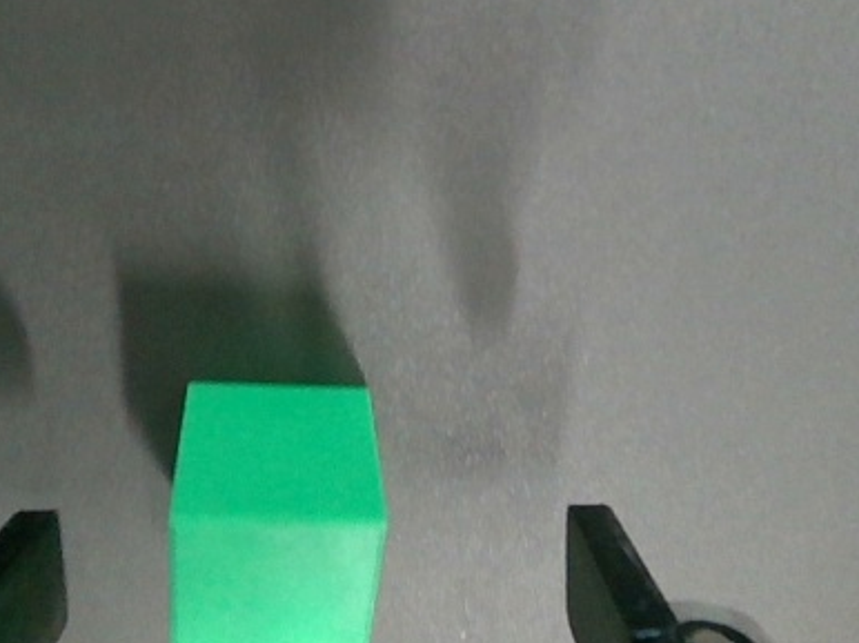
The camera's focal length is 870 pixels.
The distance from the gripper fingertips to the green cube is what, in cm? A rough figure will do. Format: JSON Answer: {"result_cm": 3}
